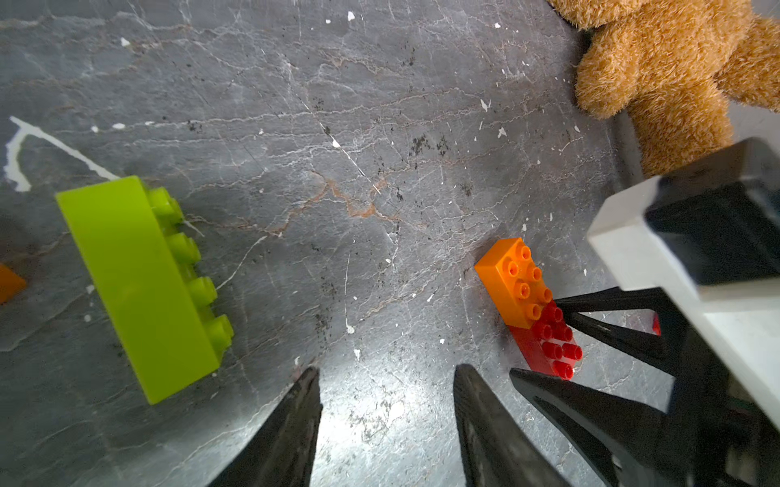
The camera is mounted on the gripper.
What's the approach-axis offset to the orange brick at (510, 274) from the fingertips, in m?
Roughly 0.080 metres ahead of the tips.
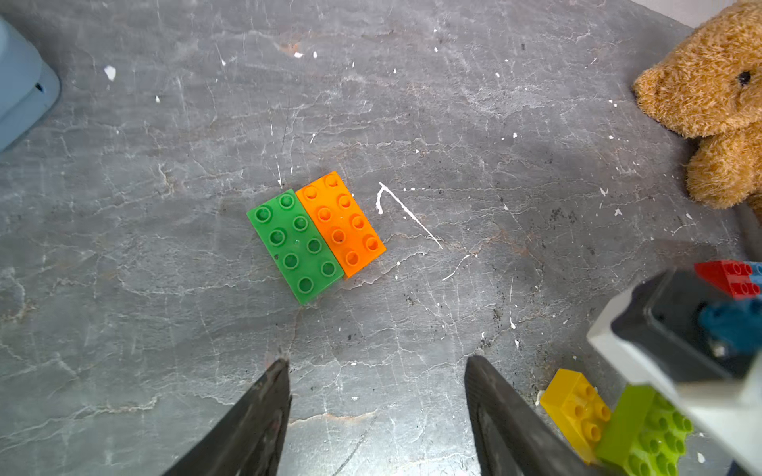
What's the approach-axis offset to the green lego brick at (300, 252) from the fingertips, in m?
Roughly 0.078 metres ahead of the tips.
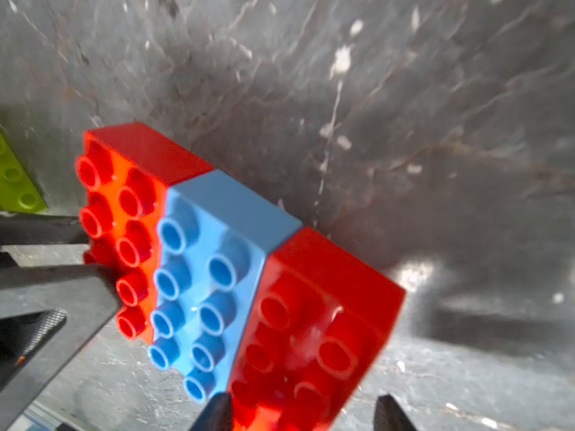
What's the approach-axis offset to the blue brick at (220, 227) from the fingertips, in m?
Roughly 0.011 metres ahead of the tips.
